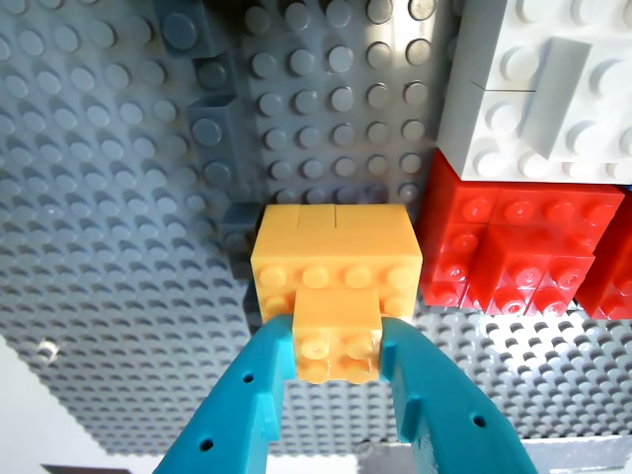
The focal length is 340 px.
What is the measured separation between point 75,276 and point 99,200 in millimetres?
31

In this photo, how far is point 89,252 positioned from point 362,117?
86 mm

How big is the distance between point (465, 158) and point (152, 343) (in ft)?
0.378

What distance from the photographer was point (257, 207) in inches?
3.07

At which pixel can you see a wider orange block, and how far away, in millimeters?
[336,260], 69 millimeters

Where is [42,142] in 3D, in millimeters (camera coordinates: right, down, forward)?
(-65, -22, 83)

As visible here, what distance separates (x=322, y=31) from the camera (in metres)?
0.067

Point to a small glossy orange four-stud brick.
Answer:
[338,343]

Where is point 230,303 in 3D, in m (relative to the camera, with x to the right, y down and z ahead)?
(-0.028, 0.022, 0.111)

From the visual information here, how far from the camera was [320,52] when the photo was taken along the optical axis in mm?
70

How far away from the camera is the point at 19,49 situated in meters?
0.071

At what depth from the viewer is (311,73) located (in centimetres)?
7.2

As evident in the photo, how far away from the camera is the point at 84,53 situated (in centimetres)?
7.1

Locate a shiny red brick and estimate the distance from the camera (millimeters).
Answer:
(513,260), 61 millimeters

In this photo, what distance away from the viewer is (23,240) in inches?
3.87

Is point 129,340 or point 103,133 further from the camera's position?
point 129,340

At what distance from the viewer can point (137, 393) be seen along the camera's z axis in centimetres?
14.1

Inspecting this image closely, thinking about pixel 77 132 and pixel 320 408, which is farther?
pixel 320 408

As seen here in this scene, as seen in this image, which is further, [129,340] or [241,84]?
[129,340]

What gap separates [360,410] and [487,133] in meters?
0.123
